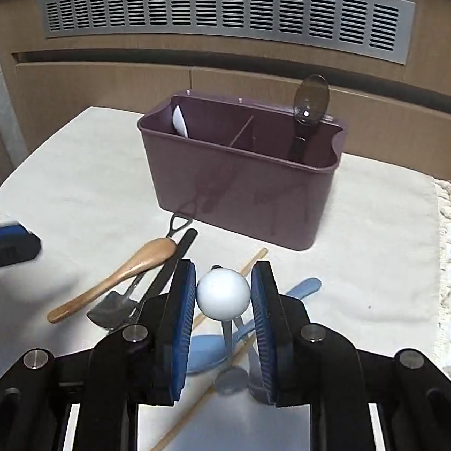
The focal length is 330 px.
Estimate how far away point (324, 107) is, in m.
0.291
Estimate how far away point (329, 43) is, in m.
0.360
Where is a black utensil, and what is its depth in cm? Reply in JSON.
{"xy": [311, 96], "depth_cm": 29.3}
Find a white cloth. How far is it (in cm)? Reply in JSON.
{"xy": [83, 190], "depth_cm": 39.7}
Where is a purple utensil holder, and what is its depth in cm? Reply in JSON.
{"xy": [228, 176], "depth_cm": 29.1}
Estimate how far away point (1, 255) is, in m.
0.159
